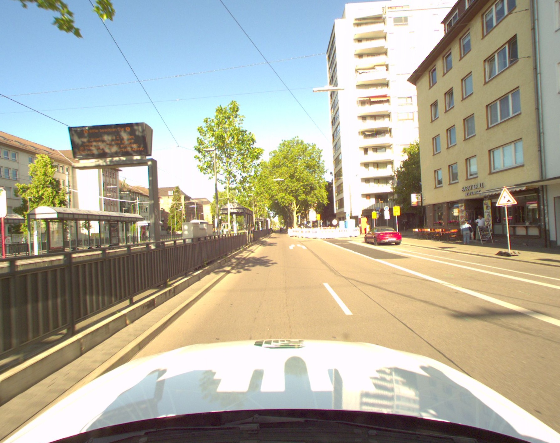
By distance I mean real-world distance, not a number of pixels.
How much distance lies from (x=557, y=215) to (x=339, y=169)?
4519cm

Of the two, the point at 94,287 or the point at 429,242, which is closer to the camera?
the point at 94,287

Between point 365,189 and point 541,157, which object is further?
point 365,189

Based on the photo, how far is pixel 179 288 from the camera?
6.75m

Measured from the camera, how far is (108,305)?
4.18 meters

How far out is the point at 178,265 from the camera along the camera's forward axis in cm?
719

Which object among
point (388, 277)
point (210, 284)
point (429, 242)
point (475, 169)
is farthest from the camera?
point (429, 242)

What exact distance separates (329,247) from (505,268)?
40.0 feet

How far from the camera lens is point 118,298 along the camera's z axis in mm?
4554

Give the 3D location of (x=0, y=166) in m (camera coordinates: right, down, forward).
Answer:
(-46.11, -8.96, 49.07)

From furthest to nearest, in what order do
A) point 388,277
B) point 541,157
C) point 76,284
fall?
point 541,157 > point 388,277 > point 76,284

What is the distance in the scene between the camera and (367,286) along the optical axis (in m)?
7.62

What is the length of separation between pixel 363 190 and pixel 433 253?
37.9 metres

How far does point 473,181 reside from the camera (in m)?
20.3

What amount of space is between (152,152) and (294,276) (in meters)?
5.24

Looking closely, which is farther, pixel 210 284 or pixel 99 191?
pixel 99 191

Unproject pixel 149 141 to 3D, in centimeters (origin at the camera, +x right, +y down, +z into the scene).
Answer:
(-286, -171, 656)

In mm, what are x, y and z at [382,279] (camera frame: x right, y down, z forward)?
(2894, 1637, 8635)

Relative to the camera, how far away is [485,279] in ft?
26.6

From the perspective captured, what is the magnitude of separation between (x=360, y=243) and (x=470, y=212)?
7901mm

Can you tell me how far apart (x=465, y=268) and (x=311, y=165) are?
173ft

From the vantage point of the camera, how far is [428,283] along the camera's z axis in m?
7.91

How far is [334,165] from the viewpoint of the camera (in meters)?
62.8
